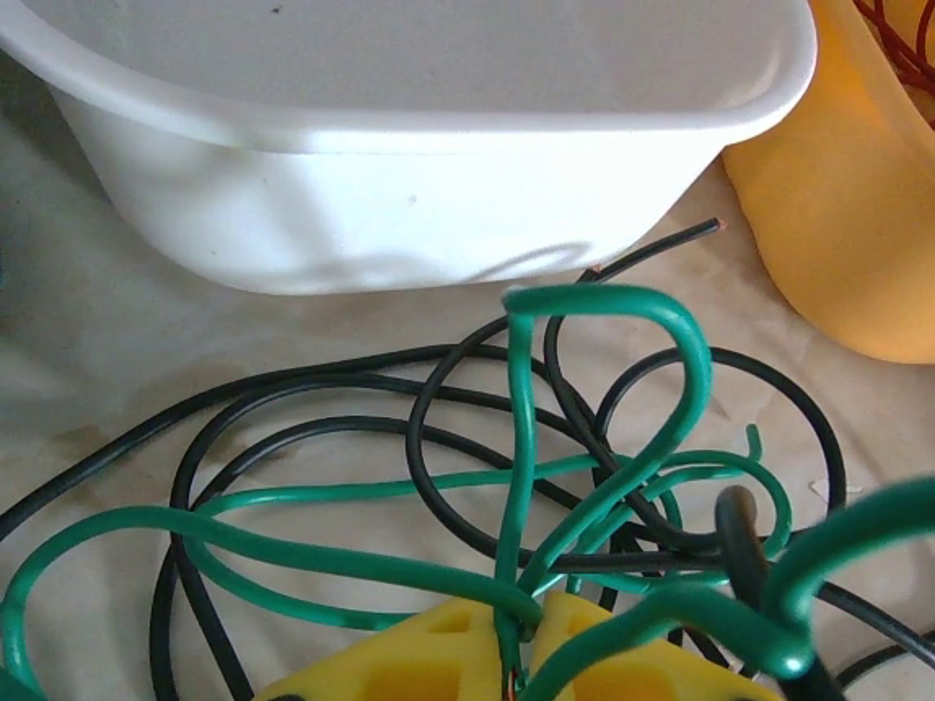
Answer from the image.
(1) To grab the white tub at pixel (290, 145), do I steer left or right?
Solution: left
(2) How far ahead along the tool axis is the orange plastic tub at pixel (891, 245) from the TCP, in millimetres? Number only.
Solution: 91
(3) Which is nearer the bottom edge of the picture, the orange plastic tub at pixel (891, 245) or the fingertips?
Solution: the fingertips
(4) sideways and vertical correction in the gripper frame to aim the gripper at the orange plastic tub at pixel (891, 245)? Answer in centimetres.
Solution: right by 9 / up by 4
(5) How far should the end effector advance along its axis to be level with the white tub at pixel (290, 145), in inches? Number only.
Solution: 1
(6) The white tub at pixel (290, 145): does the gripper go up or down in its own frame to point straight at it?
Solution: up
